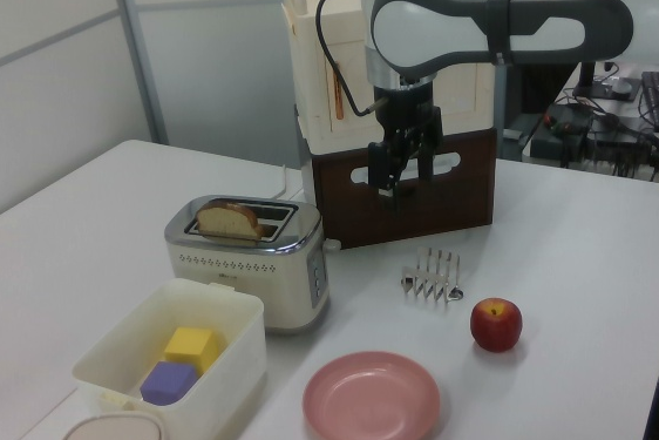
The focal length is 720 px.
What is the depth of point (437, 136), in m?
0.99
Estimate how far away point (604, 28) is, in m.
0.62
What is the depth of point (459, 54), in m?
0.70
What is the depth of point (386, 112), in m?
0.90
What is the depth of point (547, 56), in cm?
65.4
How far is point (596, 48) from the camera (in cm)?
63.0
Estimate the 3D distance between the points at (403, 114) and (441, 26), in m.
0.21
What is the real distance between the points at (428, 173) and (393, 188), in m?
0.10
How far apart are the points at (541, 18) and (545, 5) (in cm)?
1.1
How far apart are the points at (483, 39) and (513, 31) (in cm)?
3.0
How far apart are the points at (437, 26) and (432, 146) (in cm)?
30.5
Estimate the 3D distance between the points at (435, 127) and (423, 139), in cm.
4.8
